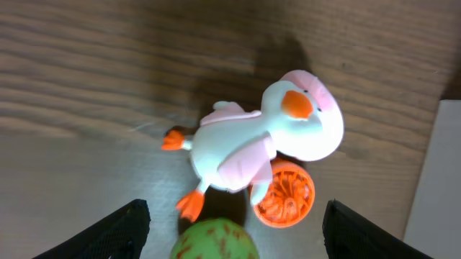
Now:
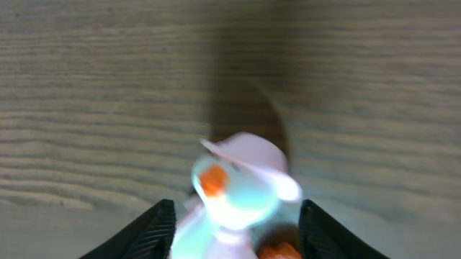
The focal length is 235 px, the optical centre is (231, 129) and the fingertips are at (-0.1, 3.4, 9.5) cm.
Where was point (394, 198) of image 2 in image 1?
[357, 141]
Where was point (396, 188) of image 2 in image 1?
[360, 133]
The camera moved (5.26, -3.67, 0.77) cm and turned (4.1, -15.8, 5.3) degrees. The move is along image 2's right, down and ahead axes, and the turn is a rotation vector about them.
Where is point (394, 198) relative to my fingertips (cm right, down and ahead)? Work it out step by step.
Same point in image 1: (357, 141)
Lens distortion: small
With the camera's turn undone = (357, 141) rotated by (-4.1, 15.8, -5.3) degrees = (461, 145)
Shift in x = 461 - 394 = 67 px
Pixels from centre = 461 - 231 = 230 px
Depth = (focal length * move right - pixels from centre * move ahead) / shift = (235 * 5.26 - 230 * 0.77) / 67 = (1236.1 - 177.1) / 67 = 1059 / 67 = 15.8 cm
Right of the camera: about 11.1 cm
Down from the camera: about 4.7 cm
From the fingertips = (right, down, depth) - fingertips = (11.1, 4.7, 15.8) - (-0.1, 3.4, 9.5) = (11.2, 1.3, 6.3) cm
Would the fingertips close on that exact spot? no
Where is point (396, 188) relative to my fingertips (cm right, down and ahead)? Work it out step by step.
Same point in image 1: (360, 133)
Lens distortion: small
With the camera's turn undone = (360, 133) rotated by (-4.1, 15.8, -5.3) degrees = (463, 135)
Shift in x = 463 - 396 = 67 px
Pixels from centre = 463 - 231 = 232 px
Depth = (focal length * move right - pixels from centre * move ahead) / shift = (235 * 5.26 - 232 * 0.77) / 67 = (1236.1 - 178.64) / 67 = 1057.46 / 67 = 15.8 cm
Right of the camera = (x - centre x) * depth / focal length = (396 - 231) * 15.8 / 235 = 11.1 cm
Down from the camera = (y - centre y) * depth / focal length = (188 - 129) * 15.8 / 235 = 4.0 cm
From the fingertips = (right, down, depth) - fingertips = (11.1, 4.0, 15.8) - (-0.1, 3.4, 9.5) = (11.2, 0.6, 6.3) cm
Would the fingertips close on that exact spot? no
